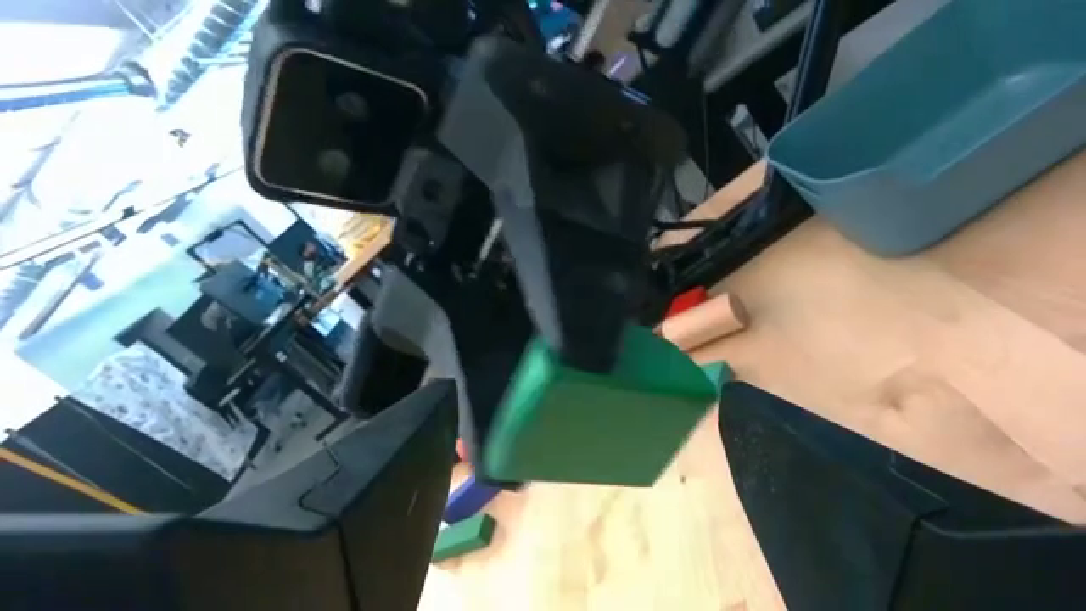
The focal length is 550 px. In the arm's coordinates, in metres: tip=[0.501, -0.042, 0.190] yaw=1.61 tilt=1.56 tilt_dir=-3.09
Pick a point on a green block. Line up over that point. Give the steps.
Green block: at (594, 413)
Where the gripper would land: (624, 434)
Gap right in the picture ≈ 0.002 m
Gap up in the picture ≈ -0.008 m, after correcting for the viewing angle (in raw pixels, the point is above the landing spot)
Picture right, in the arm's axes = (cos(yaw), sin(yaw)) = (cos(1.61), sin(1.61)) = (-0.039, 0.999)
Picture up, in the arm's axes = (-sin(yaw), cos(yaw)) = (-0.999, -0.039)
Move = gap right · picture right + gap up · picture up = 0.002 · (-0.039, 0.999) + (-0.008) · (-0.999, -0.039) = (0.008, 0.002) m
New position = tip + move = (0.501, -0.042) + (0.008, 0.002) = (0.509, -0.040) m
Distance to move = √(0.008² + 0.002²) = 0.008 m
Lined up already (within 0.02 m)? 0.008 < 0.02, so yes
